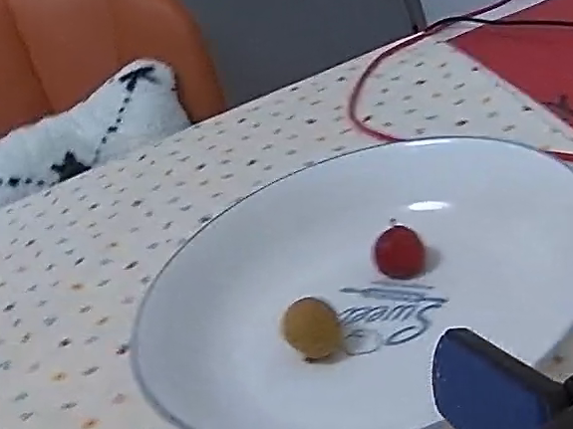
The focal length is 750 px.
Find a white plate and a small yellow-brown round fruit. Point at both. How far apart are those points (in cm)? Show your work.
White plate: pixel (510, 222), depth ≈ 31.6 cm
Small yellow-brown round fruit: pixel (311, 325), depth ≈ 30.2 cm
Offset in the image plane ≈ 10.3 cm
Depth offset = 31.6 − 30.2 = 1.4 cm
Straight-line distance = √(offset in the image plane² + depth offset²) = √(10.3² + 1.4²) = 10.4 cm
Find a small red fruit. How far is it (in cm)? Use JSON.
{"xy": [400, 250], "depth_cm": 33.0}
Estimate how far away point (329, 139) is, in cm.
50.9
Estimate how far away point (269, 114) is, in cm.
59.5
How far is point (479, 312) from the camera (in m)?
0.291
